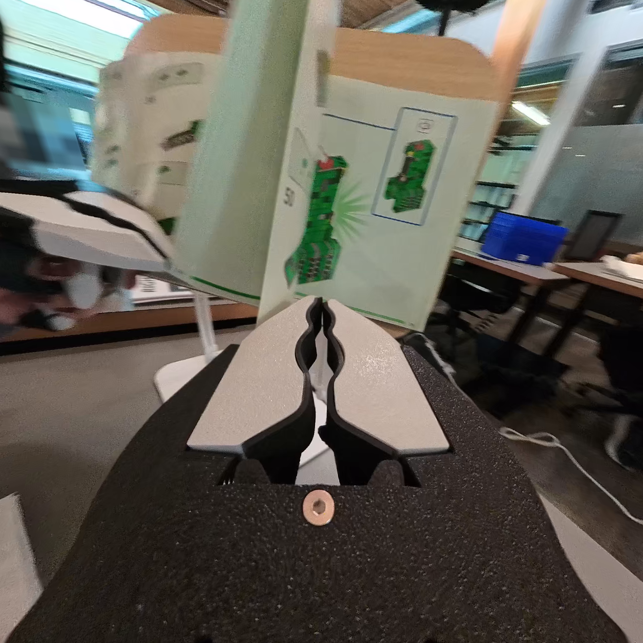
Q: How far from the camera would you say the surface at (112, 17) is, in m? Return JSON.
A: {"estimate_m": 4.02}
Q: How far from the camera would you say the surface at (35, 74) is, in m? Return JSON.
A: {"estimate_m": 3.91}
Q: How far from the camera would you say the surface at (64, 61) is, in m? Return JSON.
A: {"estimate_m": 3.99}
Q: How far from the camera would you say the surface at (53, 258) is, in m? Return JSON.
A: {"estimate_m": 0.15}
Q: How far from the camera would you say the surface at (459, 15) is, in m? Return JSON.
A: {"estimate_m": 3.14}
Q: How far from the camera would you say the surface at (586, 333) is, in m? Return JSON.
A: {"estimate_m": 2.87}
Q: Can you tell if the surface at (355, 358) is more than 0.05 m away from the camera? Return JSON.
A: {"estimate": true}
